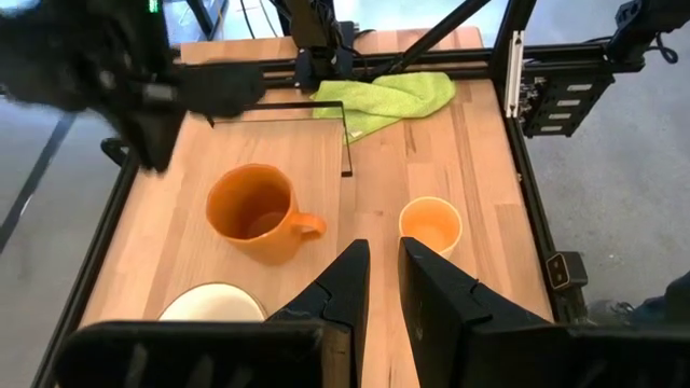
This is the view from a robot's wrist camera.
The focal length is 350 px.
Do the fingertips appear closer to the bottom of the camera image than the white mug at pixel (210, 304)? No.
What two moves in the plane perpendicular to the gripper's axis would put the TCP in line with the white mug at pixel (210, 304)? Go 4.8 inches left and 4.9 inches down.
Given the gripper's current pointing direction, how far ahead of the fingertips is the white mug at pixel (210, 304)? 5.5 inches.
